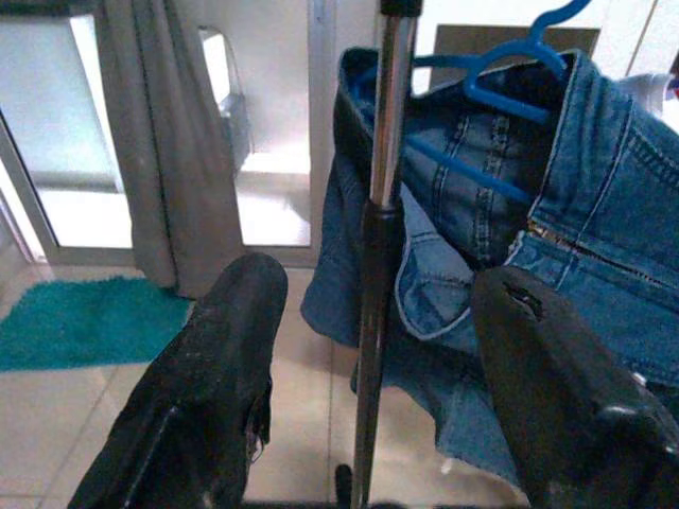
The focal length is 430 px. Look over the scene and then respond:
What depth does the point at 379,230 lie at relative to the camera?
274 millimetres

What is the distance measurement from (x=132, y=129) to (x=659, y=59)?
91.9 centimetres

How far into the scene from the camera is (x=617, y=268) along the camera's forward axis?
23.6 centimetres

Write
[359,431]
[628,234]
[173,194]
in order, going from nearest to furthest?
[628,234]
[359,431]
[173,194]

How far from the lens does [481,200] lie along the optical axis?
0.276 metres

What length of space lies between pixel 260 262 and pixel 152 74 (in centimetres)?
86.9

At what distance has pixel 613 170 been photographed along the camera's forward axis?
21.9cm

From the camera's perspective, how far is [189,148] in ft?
2.976

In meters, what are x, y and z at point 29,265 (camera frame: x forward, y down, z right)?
(1.279, 0.036, -0.941)

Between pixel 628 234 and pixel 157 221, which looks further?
pixel 157 221

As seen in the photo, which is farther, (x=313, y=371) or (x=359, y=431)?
(x=313, y=371)

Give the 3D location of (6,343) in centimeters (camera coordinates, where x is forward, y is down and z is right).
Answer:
(103.1, 21.6, -81.2)

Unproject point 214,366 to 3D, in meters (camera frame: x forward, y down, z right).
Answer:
(0.064, 0.017, -0.019)

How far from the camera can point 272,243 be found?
1.324m

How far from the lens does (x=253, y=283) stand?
0.282 feet

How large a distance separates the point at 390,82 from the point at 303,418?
0.829 meters

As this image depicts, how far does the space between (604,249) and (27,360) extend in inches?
46.71

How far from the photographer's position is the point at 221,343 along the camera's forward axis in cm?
6.7

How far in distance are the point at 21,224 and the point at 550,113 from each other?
1443 millimetres

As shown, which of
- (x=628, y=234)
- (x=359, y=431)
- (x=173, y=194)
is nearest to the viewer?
(x=628, y=234)

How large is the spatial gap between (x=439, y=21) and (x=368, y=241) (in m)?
0.435

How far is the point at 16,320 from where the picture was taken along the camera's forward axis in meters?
1.089

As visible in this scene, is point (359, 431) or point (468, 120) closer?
point (468, 120)
